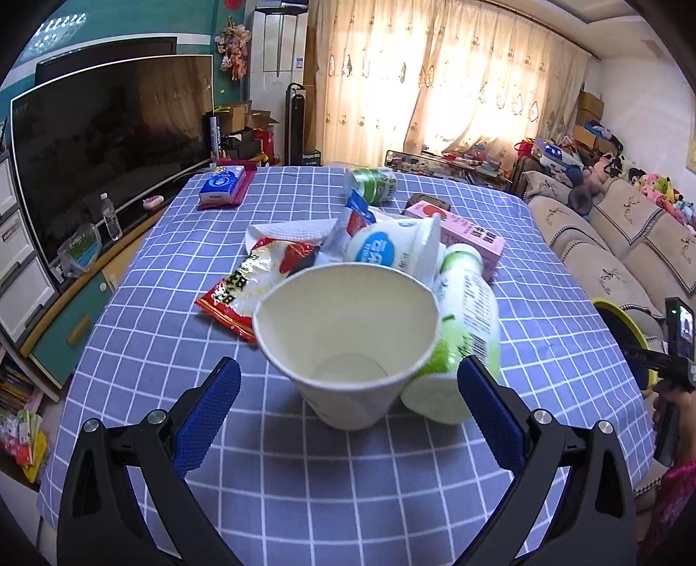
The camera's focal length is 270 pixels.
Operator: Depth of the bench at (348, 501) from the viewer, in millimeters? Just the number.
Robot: 118
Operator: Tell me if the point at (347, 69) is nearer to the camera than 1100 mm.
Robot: nope
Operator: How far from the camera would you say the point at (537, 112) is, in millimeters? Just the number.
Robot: 1790
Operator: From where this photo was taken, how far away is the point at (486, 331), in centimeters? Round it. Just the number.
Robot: 14
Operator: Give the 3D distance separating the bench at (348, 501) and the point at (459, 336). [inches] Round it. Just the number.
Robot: 5
